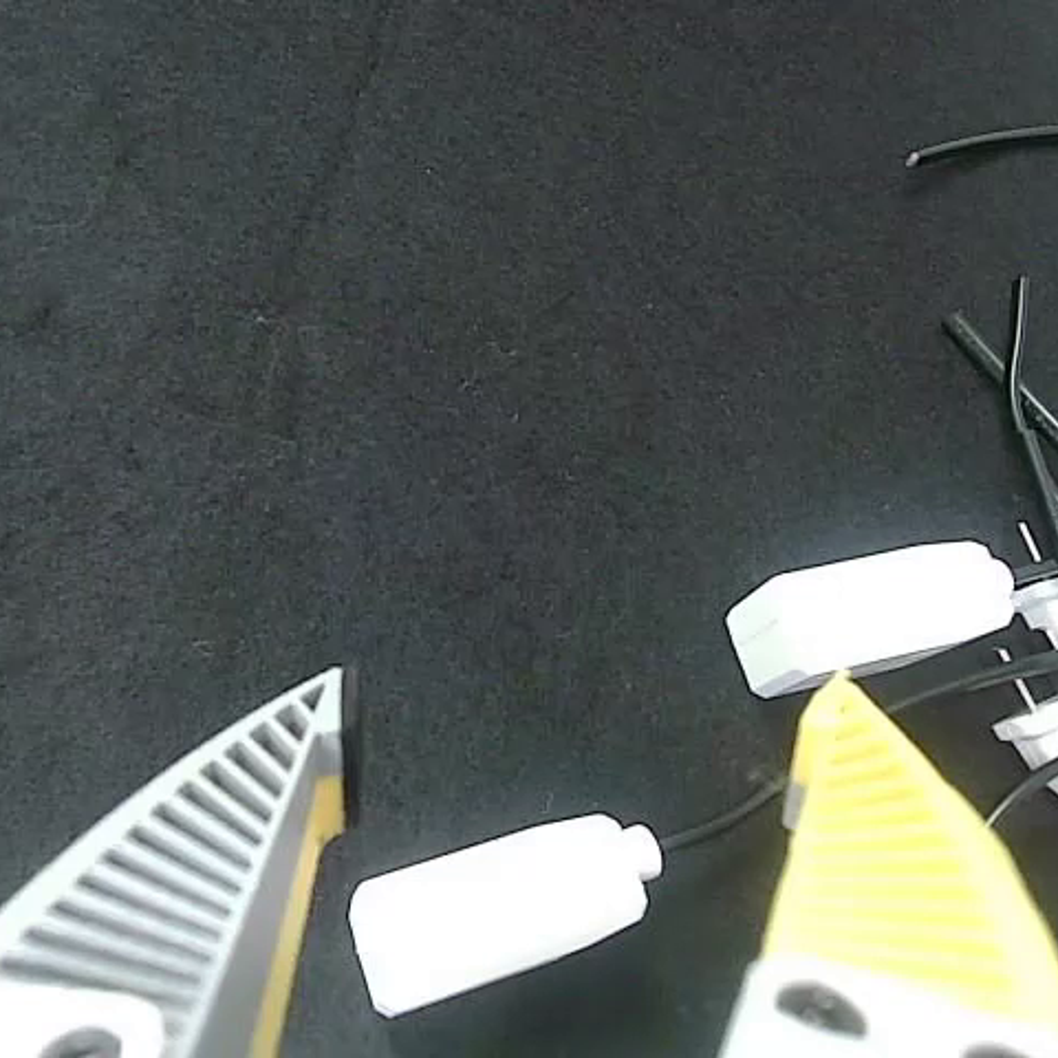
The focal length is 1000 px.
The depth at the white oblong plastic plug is 163 mm.
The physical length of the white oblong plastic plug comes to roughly 57 mm.
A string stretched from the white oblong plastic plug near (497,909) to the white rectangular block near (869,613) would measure 91 mm.
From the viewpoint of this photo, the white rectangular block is 191 mm away.
